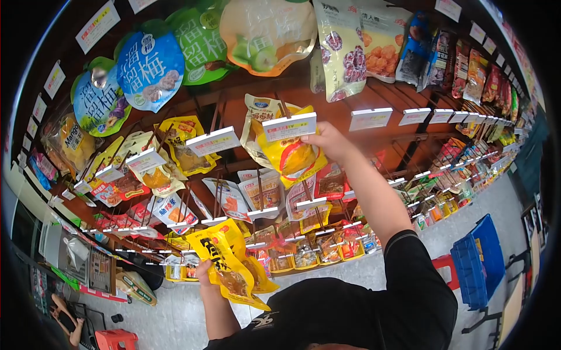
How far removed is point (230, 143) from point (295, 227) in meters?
0.74

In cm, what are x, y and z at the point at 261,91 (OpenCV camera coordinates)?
(-4.3, -22.2, 41.9)

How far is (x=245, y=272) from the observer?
1.034 feet

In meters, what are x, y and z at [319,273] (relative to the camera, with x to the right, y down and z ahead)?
(0.337, 0.790, 1.341)

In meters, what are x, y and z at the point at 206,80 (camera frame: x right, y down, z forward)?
(-0.130, -0.177, 0.269)

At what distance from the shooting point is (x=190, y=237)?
383 millimetres

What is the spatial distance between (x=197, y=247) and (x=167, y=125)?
32.2 cm

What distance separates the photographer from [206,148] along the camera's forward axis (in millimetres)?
276

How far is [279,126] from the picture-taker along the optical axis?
0.26 meters

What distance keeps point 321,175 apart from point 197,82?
512 mm

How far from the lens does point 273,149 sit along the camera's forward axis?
368 mm

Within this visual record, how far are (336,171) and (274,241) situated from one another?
50.8 centimetres

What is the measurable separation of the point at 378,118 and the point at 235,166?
48.5cm

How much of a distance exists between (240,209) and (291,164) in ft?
1.24

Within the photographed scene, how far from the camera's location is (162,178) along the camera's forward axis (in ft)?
1.45

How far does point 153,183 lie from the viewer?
445 mm

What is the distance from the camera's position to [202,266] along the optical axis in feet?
1.21

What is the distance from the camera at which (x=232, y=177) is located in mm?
636
